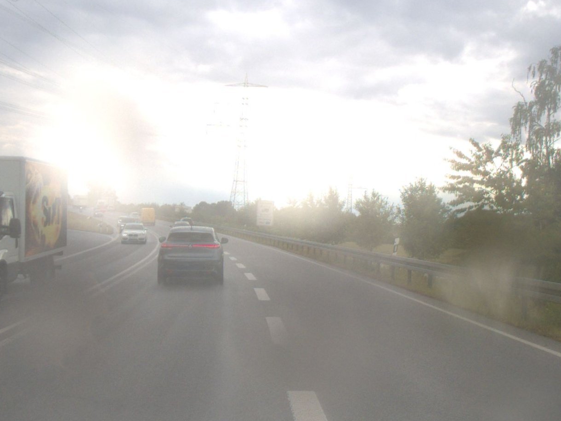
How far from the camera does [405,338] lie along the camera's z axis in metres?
10.6

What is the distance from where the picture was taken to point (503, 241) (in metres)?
30.1

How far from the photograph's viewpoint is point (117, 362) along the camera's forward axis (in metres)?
8.22

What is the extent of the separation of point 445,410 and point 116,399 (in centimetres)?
287

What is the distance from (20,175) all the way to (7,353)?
9297mm

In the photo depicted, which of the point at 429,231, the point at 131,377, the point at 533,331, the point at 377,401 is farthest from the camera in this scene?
the point at 429,231

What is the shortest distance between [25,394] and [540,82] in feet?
185

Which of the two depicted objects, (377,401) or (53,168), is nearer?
(377,401)

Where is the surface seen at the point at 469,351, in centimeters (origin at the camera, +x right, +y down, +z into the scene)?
(243, 173, 958)

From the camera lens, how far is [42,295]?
16.1m

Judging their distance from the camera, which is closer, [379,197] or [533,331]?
[533,331]

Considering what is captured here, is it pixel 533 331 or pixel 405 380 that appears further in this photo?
pixel 533 331

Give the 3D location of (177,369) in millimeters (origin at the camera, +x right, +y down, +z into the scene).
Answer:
(-1119, 1646, 8019)

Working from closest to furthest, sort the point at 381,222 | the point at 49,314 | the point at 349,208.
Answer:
the point at 49,314
the point at 381,222
the point at 349,208

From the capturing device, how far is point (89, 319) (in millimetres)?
12127

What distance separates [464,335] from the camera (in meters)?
10.9

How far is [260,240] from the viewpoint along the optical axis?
61549 millimetres

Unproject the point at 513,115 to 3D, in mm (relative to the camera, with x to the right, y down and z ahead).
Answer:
(17818, -6944, 57522)

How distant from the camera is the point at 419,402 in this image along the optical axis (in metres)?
6.72

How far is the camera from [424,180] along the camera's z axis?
129 feet

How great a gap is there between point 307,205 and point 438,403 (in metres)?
62.9

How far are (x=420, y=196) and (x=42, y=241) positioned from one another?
25590 millimetres

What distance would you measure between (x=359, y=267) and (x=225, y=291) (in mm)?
9063
